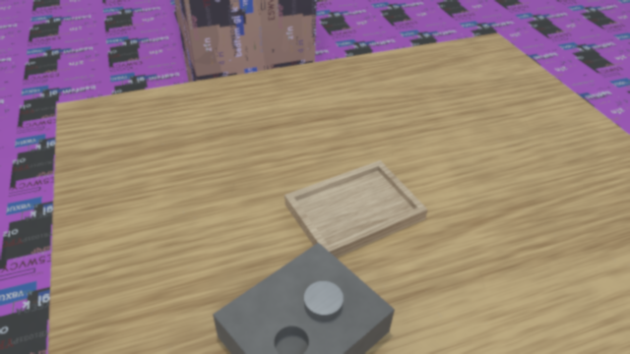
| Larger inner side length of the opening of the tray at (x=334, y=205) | 13 centimetres |
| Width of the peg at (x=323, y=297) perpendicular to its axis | 4 centimetres |
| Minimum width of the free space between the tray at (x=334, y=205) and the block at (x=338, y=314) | 1 centimetre |
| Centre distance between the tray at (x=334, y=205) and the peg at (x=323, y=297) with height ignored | 17 centimetres |
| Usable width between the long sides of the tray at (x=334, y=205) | 9 centimetres |
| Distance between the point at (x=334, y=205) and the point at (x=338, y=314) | 18 centimetres |
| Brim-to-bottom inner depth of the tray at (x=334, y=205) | 1 centimetre |
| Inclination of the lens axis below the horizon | 43 degrees |
